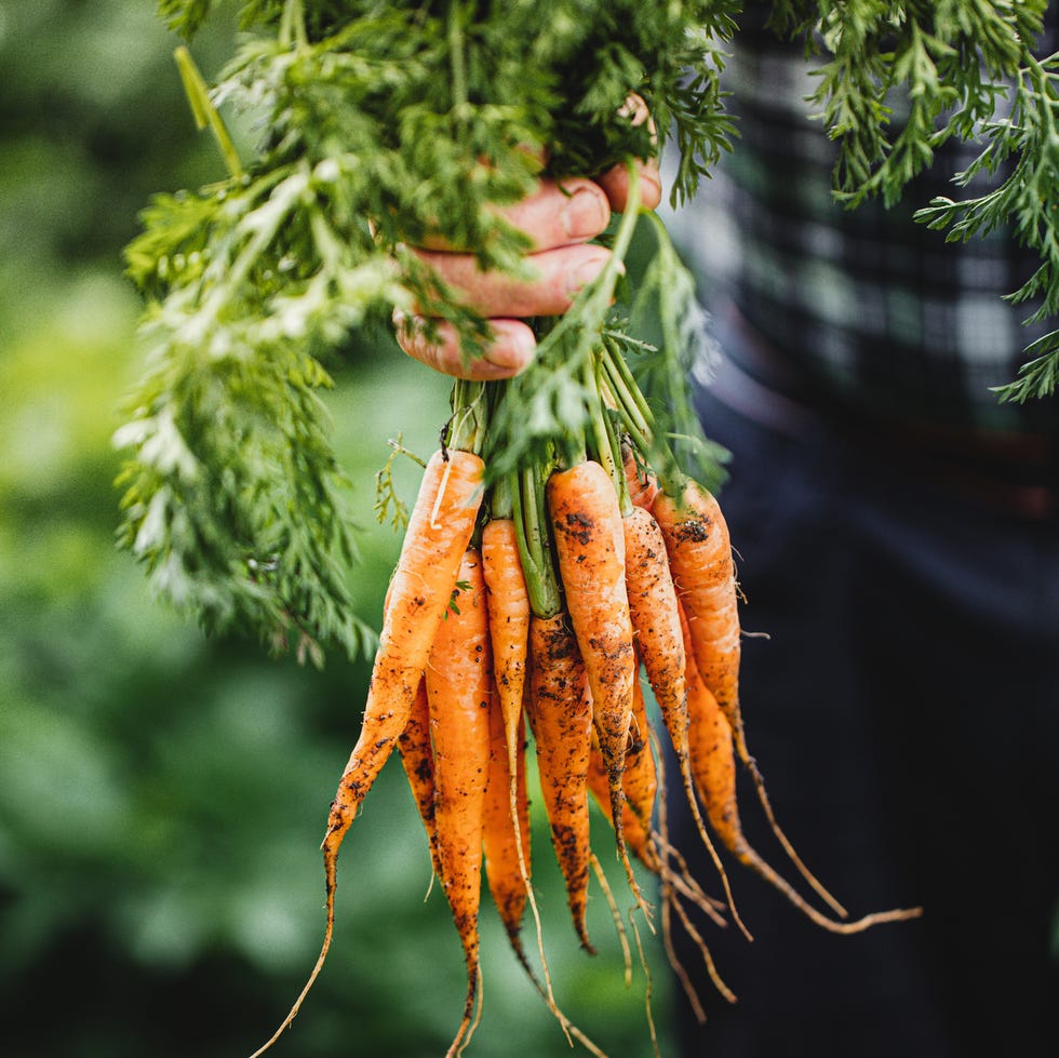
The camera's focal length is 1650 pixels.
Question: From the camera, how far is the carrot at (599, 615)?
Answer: 62.2 cm.

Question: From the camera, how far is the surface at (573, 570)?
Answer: 61.5 cm.

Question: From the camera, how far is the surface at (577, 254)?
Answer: 56.0 cm.

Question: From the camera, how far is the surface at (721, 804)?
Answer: 76.7 cm.

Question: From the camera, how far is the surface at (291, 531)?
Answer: 60.8 cm.

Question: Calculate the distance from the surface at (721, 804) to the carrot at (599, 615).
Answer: 18.5 cm.

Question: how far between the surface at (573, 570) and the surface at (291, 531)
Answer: 10.5 cm.

